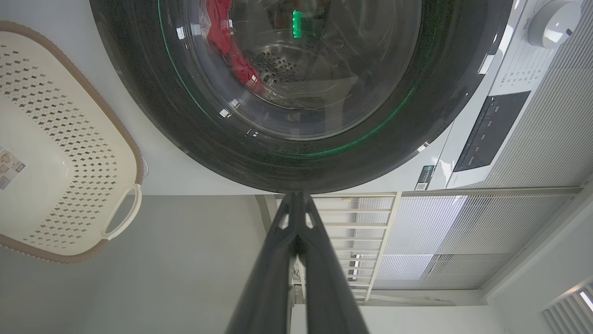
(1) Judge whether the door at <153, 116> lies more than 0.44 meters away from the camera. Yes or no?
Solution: No
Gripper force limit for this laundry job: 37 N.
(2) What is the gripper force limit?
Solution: The gripper force limit is 37 N.
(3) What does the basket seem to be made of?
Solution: The basket seems to be made of plastic.
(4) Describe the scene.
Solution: A front-loading washing machine with a dark round door fills the top of the view, with something red visible inside. A cream laundry basket sits to the left, and a dark gripper points in from the bottom. A white railing and pale ribbed panels are visible at the lower right.
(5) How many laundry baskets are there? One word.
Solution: One
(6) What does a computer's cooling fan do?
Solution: It moves air over hot parts to keep them from overheating.
